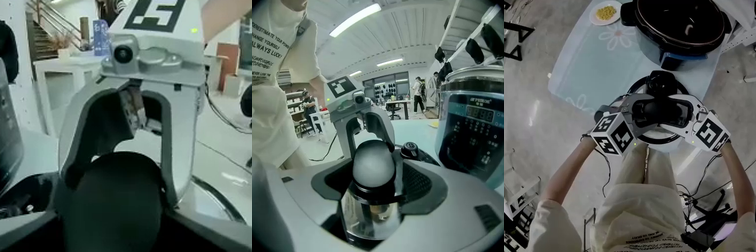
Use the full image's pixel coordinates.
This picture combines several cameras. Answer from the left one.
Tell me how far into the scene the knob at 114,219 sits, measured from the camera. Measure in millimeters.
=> 97 mm
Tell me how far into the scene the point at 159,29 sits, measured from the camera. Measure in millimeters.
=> 138 mm
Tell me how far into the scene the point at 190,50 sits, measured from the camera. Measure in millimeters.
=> 138 mm
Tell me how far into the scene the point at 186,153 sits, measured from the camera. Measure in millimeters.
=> 112 mm
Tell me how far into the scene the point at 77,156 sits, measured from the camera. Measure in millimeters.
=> 127 mm
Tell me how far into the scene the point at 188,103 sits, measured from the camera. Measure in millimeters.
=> 132 mm
